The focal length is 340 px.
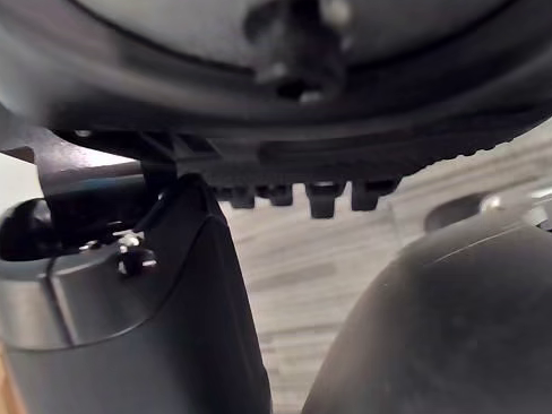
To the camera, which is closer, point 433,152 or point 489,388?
point 433,152

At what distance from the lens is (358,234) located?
68.2cm

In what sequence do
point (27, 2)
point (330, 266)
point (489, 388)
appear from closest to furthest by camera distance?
point (27, 2) → point (489, 388) → point (330, 266)

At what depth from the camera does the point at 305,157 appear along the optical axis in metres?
0.079

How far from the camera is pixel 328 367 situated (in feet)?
0.447

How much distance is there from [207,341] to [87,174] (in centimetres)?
3.8

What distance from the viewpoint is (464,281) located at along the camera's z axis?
0.469 ft

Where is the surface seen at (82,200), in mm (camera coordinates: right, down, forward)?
(-36, -1, 63)

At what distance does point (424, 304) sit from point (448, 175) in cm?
51.5

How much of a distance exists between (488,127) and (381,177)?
1.18 inches

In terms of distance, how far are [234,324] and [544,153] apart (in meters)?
0.623

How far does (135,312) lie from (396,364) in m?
0.108

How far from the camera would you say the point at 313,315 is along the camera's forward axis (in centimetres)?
75.7

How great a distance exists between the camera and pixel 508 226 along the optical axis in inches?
6.83

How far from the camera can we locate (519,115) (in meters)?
0.063

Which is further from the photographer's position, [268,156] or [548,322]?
[548,322]

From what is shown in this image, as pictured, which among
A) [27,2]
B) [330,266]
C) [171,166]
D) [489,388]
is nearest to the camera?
[27,2]

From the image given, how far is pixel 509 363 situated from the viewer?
0.116 m

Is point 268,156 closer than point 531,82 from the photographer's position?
No

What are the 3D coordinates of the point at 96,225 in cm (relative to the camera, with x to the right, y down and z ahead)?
(-3.4, 0.4, 6.4)

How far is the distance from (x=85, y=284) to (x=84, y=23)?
0.117ft

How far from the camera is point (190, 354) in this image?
5.8 cm

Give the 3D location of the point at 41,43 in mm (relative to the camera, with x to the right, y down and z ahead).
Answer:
(-32, -22, 47)
